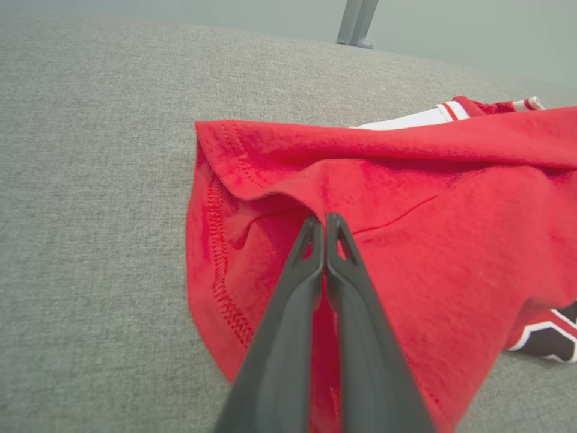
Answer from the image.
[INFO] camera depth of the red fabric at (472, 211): 126 millimetres
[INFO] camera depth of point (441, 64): 329 millimetres
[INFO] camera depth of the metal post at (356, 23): 563 millimetres
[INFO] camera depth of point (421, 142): 139 millimetres
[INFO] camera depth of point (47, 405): 101 millimetres
